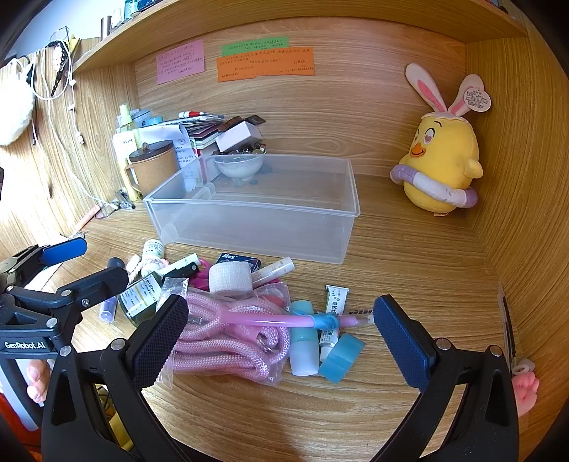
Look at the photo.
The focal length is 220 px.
Report the depth value at the surface at (x=448, y=321). No need to be exact.
Looks like 167 mm.

Report the depth value at the surface at (x=359, y=107). No need to be exact.
Looks like 356 mm.

Report the depth value at the surface at (x=286, y=306). No need to be exact.
Looks like 182 mm.

Report the depth value at the surface at (x=254, y=287). No need to be exact.
Looks like 213 mm.

Report the depth value at the surface at (x=349, y=84). No need to be exact.
Looks like 333 mm.

Report the depth value at the surface at (x=130, y=85). No need to be exact.
Looks like 378 mm.

Can you measure the surface at (x=349, y=84) to the surface at (x=359, y=107)? No need to be exact.
Around 51 mm, point to point.

